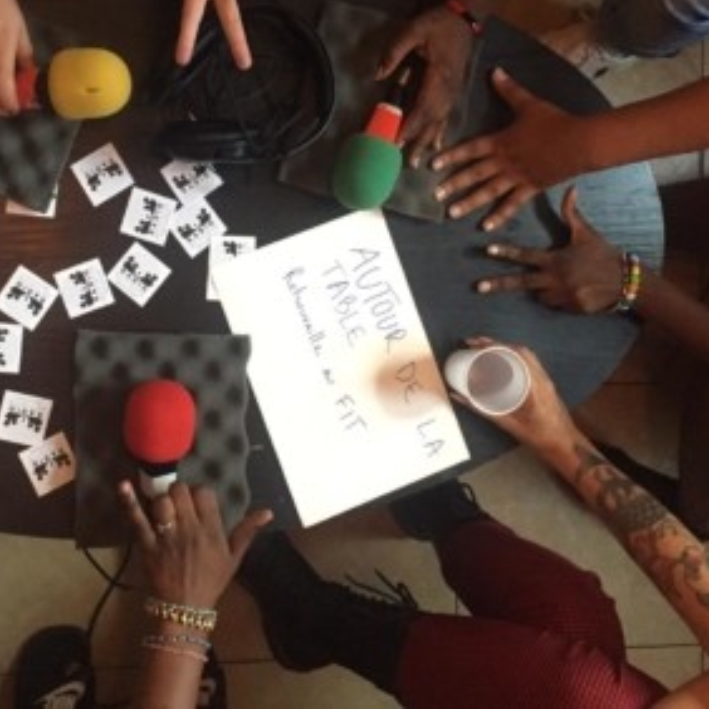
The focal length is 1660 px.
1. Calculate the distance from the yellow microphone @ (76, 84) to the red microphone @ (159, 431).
~35.5 cm
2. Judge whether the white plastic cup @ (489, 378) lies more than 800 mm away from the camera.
yes
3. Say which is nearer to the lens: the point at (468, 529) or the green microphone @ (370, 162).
the green microphone @ (370, 162)
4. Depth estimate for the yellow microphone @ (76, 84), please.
~165.1 cm
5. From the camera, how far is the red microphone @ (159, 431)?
~165.4 cm
